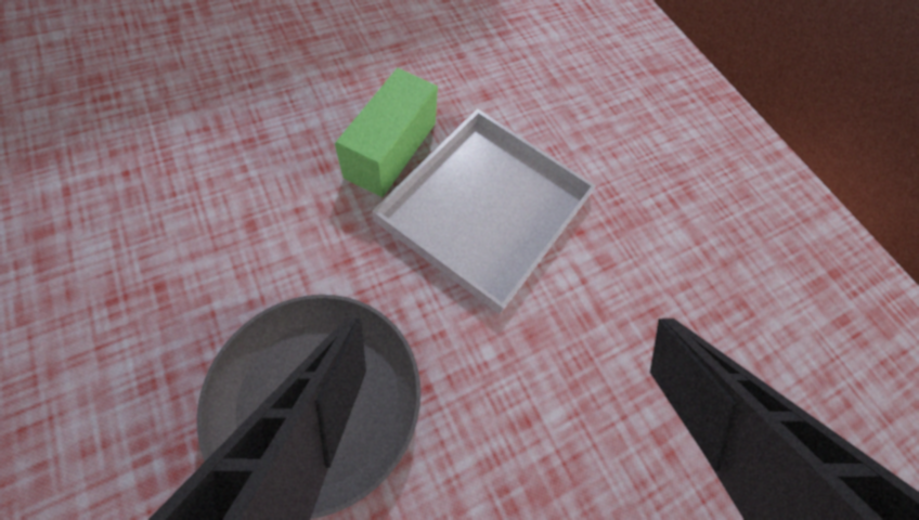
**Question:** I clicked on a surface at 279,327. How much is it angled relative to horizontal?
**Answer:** 42°

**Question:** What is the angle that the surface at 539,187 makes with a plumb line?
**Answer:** 90°

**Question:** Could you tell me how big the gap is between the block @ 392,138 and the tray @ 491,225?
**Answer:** 0.8 centimeters

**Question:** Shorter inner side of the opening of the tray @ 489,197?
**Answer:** 11.4 centimeters

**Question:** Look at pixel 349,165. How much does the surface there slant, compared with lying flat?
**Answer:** 90°

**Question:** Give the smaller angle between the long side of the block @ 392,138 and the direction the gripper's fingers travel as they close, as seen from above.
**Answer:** 64°

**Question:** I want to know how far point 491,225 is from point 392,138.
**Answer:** 9.9 centimeters

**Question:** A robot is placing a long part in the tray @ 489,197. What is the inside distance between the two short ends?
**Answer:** 12.7 centimeters

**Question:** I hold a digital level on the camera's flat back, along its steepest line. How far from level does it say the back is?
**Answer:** 25°

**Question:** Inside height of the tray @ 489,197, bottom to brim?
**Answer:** 1.2 centimeters

